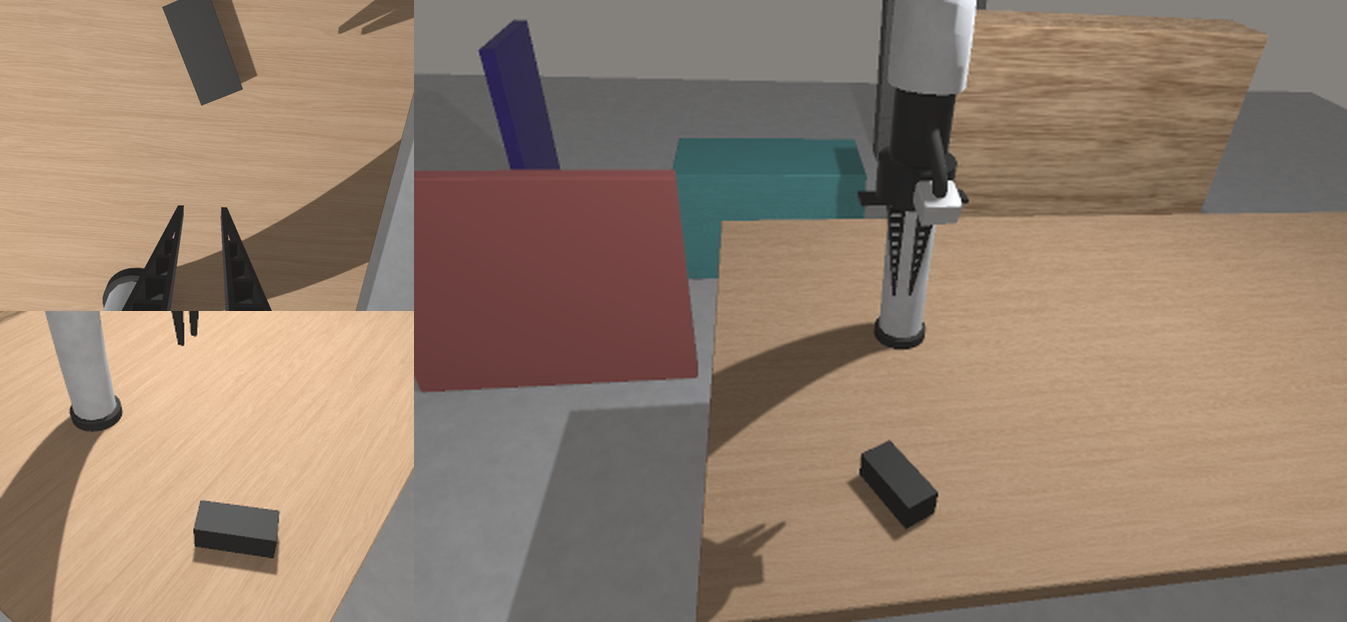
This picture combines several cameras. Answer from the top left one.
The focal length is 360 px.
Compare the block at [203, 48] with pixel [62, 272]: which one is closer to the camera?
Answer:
The block at [203, 48].
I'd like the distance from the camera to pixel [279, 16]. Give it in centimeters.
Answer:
39.8 centimeters.
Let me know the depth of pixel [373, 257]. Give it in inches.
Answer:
58.1 inches.
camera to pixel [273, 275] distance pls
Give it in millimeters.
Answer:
505 millimeters.
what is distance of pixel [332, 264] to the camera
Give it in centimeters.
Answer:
49.9 centimeters.
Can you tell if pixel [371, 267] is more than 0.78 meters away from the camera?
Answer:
Yes.
